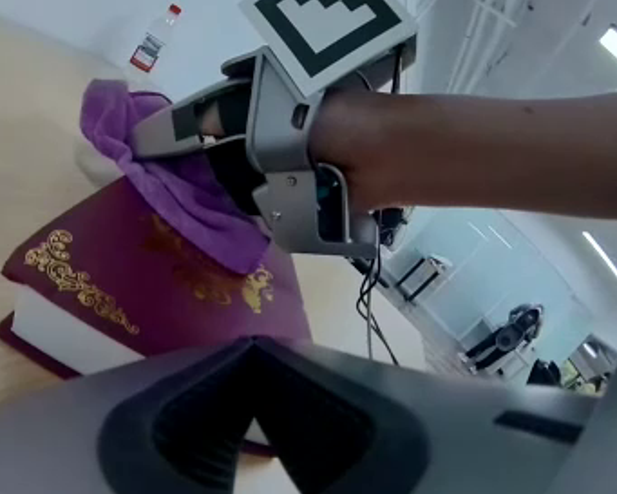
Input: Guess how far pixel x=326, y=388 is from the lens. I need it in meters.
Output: 0.074m
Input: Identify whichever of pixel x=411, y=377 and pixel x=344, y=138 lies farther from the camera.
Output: pixel x=344, y=138
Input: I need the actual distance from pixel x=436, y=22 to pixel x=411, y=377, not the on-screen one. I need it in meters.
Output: 3.251m
